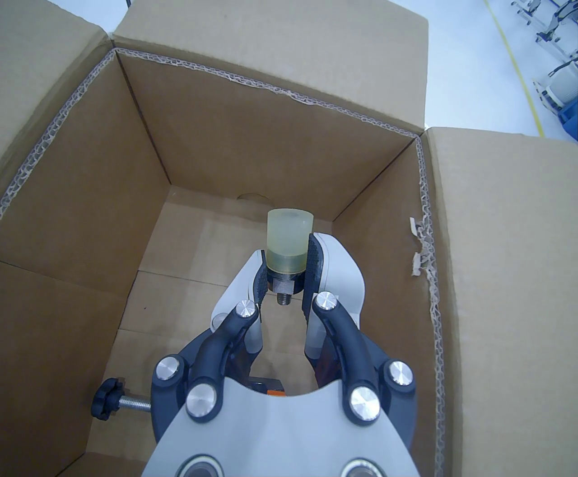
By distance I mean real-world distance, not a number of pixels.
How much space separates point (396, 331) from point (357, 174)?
13.8 centimetres

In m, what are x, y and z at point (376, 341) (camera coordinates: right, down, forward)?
(0.071, 0.081, 0.173)

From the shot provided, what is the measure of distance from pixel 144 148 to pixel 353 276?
21.2cm

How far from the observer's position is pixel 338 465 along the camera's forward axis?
0.061m

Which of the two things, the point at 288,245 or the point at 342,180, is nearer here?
the point at 288,245

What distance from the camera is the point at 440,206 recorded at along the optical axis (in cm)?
13.7

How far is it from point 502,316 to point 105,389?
292mm

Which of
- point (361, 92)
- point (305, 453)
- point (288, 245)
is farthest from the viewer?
point (361, 92)

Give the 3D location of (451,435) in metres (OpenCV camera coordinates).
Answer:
(0.083, 0.097, 0.103)

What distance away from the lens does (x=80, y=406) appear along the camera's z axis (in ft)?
0.554

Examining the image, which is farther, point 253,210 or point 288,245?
point 253,210

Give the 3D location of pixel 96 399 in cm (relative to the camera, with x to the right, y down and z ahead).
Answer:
(-15.9, 13.2, 17.4)

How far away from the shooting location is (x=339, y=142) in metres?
0.176

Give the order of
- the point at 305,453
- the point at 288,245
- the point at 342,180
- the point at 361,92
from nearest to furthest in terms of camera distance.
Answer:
the point at 305,453 → the point at 288,245 → the point at 361,92 → the point at 342,180

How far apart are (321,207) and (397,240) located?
11.8 centimetres

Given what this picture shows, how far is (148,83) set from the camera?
14.7cm

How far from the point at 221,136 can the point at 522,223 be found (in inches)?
8.81

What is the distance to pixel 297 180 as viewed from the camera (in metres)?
0.230

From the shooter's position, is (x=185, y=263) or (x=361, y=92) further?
(x=185, y=263)

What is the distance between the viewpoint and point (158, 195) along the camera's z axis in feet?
0.795

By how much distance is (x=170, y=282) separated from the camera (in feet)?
0.778

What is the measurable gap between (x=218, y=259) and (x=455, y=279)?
0.220 meters

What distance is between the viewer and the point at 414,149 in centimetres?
16.3
